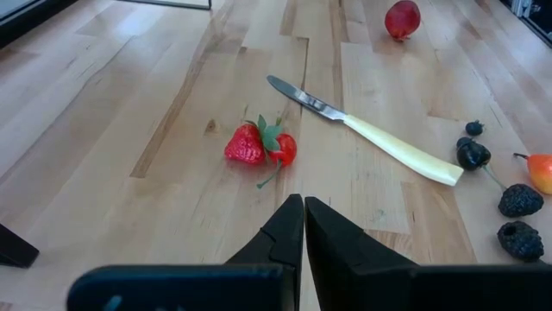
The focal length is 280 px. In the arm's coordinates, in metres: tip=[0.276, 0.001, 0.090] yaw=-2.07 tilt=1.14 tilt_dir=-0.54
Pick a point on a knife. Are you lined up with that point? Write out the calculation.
Knife: pixel (432, 168)
Going straight down, the gripper lands at: (284, 291)
Error right in the image ≈ 0.123 m
Error up in the image ≈ 0.093 m
Image right, in the arm's axes = (cos(yaw), sin(yaw)) = (cos(-2.07), sin(-2.07)) = (-0.479, -0.878)
Image up, in the arm's axes = (-sin(yaw), cos(yaw)) = (0.878, -0.479)
Move = error right * image right + error up * image up = 0.123 * (-0.479, -0.878) + 0.093 * (0.878, -0.479) = (0.023, -0.153) m
Target = tip + move = (0.276, 0.001) + (0.023, -0.153) = (0.299, -0.152) m
Distance to move = sqrt(0.023^2 + (-0.153)^2) = 0.155 m
Lined up (within 0.02 m)? 0.155 >= 0.02, so no
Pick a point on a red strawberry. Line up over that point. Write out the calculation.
Red strawberry: pixel (244, 149)
Going straight down, the gripper lands at: (284, 291)
Error right in the image ≈ -0.032 m
Error up in the image ≈ 0.098 m
Image right, in the arm's axes = (cos(yaw), sin(yaw)) = (cos(-2.07), sin(-2.07)) = (-0.479, -0.878)
Image up, in the arm's axes = (-sin(yaw), cos(yaw)) = (0.878, -0.479)
Move = error right * image right + error up * image up = -0.032 * (-0.479, -0.878) + 0.098 * (0.878, -0.479) = (0.101, -0.019) m
Target = tip + move = (0.276, 0.001) + (0.101, -0.019) = (0.377, -0.018) m
Distance to move = sqrt(0.101^2 + (-0.019)^2) = 0.103 m
Lined up before moving (within 0.02 m)? 0.103 >= 0.02, so no
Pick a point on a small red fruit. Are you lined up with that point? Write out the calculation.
Small red fruit: pixel (403, 18)
Going straight down, the gripper lands at: (284, 291)
Error right in the image ≈ 0.165 m
Error up in the image ≈ 0.341 m
Image right, in the arm's axes = (cos(yaw), sin(yaw)) = (cos(-2.07), sin(-2.07)) = (-0.479, -0.878)
Image up, in the arm's axes = (-sin(yaw), cos(yaw)) = (0.878, -0.479)
Move = error right * image right + error up * image up = 0.165 * (-0.479, -0.878) + 0.341 * (0.878, -0.479) = (0.220, -0.308) m
Target = tip + move = (0.276, 0.001) + (0.220, -0.308) = (0.496, -0.307) m
Distance to move = sqrt(0.220^2 + (-0.308)^2) = 0.379 m
Lined up (within 0.02 m)? 0.379 >= 0.02, so no
